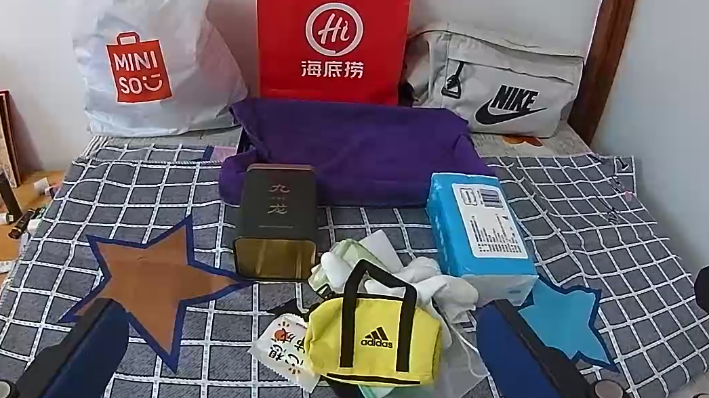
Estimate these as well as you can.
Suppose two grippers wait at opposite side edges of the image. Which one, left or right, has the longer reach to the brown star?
right
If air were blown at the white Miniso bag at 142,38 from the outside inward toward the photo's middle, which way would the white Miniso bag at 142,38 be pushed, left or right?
right
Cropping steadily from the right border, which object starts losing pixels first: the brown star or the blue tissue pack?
the blue tissue pack
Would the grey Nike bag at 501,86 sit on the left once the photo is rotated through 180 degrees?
yes
